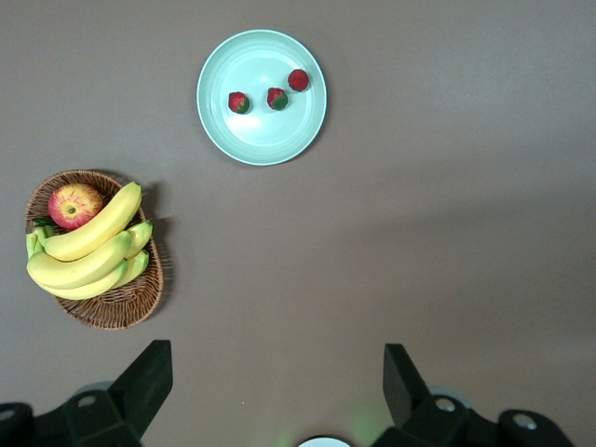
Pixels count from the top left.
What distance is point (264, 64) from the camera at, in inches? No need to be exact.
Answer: Its depth is about 22 in.
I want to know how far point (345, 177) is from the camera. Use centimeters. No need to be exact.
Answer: The camera is 60 cm from point (345, 177).
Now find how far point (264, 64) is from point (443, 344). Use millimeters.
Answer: Roughly 573 mm in a straight line.
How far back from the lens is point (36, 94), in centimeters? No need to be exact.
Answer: Around 58 cm.
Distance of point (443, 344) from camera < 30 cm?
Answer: No.
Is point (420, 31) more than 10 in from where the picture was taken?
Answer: Yes.
